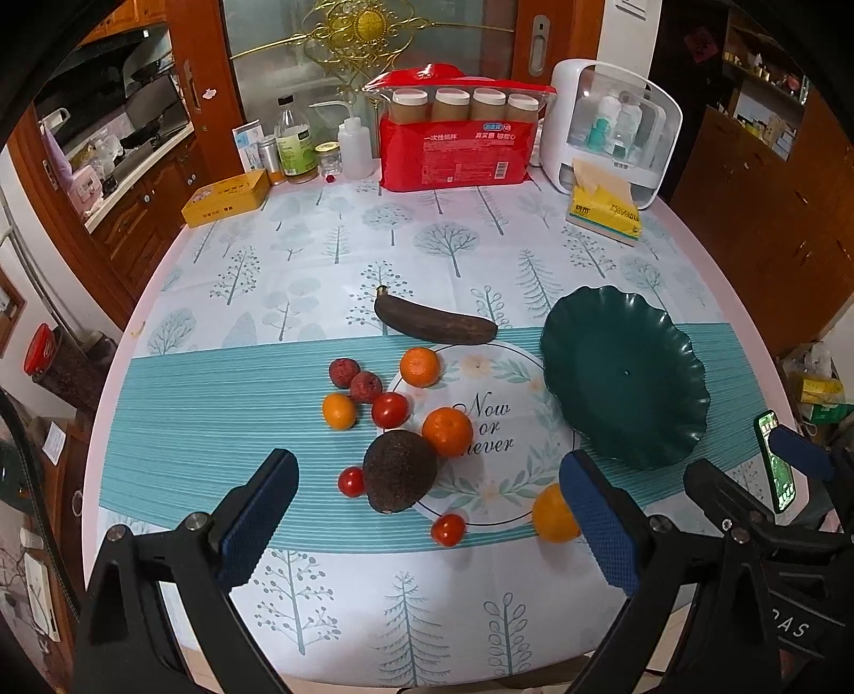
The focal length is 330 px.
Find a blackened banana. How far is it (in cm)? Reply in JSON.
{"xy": [435, 321], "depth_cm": 33.7}
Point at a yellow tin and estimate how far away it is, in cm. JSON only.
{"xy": [227, 198], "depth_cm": 49.1}
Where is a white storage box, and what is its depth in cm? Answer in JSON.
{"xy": [614, 123], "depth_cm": 43.7}
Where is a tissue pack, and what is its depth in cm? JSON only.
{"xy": [606, 209], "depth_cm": 44.2}
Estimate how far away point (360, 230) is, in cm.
46.9
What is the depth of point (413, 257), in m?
0.434
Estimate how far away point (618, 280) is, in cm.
42.2
